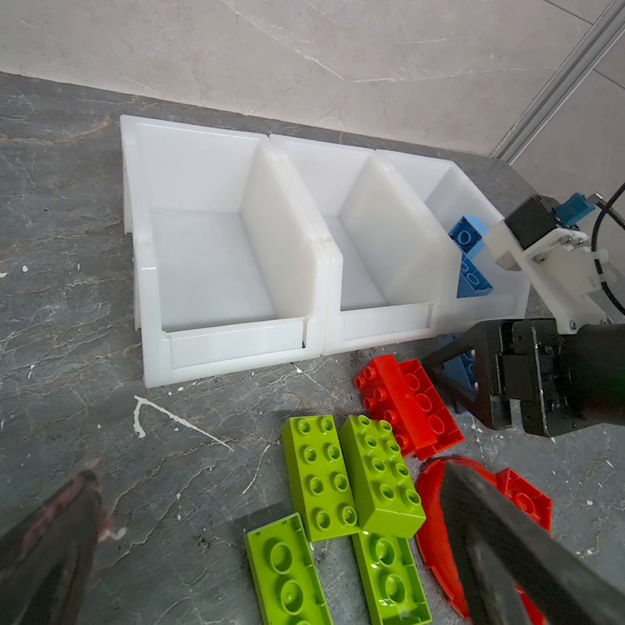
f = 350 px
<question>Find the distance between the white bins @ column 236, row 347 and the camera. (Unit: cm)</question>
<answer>22.2</answer>
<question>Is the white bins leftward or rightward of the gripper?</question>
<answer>left</answer>
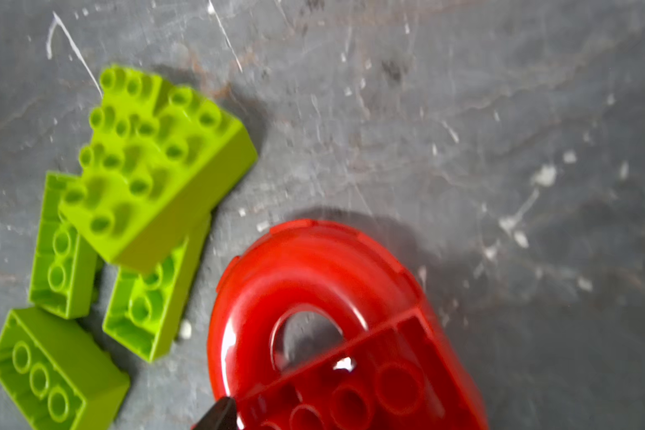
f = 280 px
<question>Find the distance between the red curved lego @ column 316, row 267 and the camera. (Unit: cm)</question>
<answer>8.6</answer>
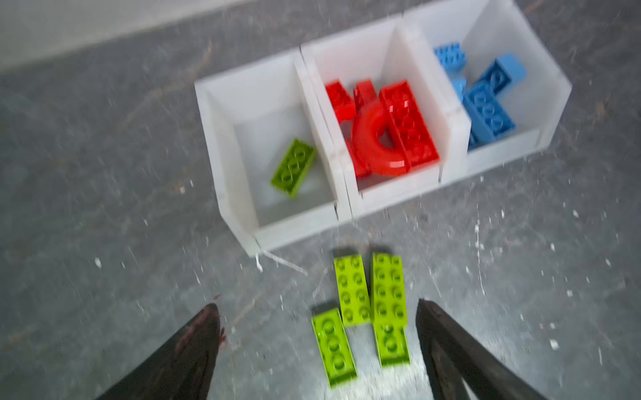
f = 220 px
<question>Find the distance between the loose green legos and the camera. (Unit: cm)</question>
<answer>24.2</answer>
